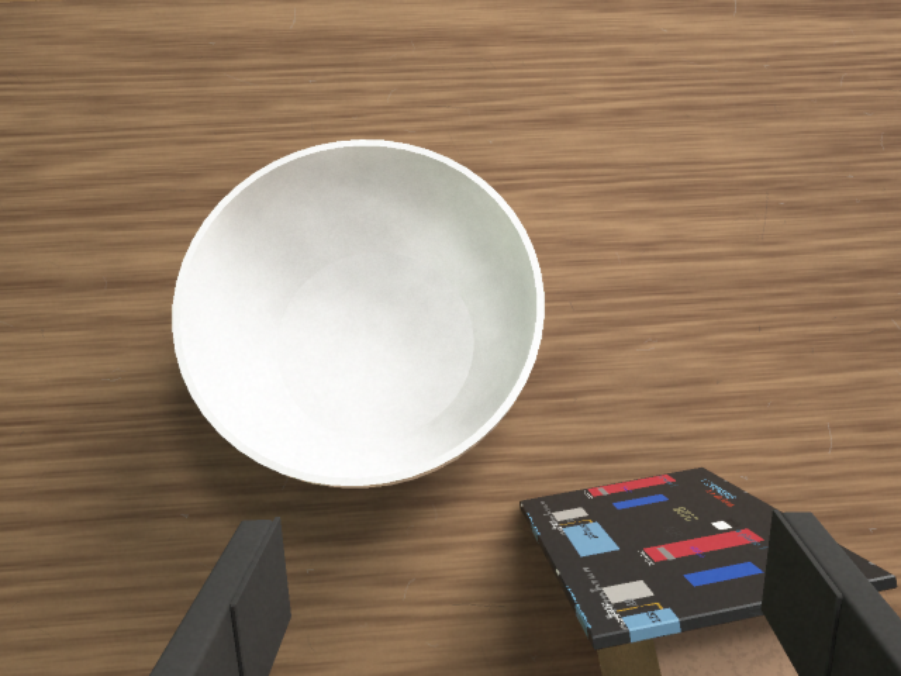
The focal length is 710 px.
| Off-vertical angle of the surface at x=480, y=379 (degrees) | 42 |
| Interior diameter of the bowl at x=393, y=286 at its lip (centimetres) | 14.0 |
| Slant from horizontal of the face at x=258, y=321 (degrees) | 48 |
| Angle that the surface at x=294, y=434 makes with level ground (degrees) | 51 |
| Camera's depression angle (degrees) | 72 |
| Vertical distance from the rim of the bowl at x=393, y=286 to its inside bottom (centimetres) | 5.5 |
